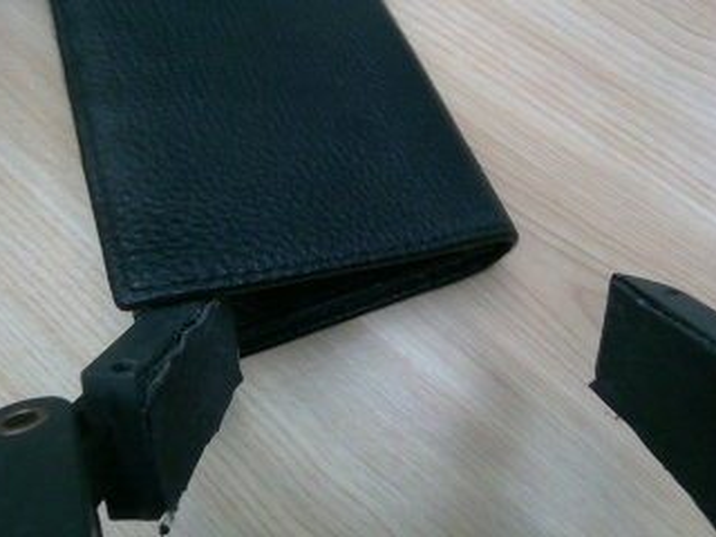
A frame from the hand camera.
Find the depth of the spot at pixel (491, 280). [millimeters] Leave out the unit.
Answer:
134
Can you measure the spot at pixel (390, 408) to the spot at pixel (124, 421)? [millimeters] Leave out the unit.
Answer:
69
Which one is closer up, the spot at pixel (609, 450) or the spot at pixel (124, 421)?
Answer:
spot at pixel (124, 421)
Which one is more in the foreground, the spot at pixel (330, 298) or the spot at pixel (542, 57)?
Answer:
spot at pixel (330, 298)
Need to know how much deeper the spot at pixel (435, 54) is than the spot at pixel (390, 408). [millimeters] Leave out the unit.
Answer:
48
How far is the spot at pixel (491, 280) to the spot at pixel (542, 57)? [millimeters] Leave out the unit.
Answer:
91
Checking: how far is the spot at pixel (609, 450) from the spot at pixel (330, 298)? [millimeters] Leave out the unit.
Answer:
79
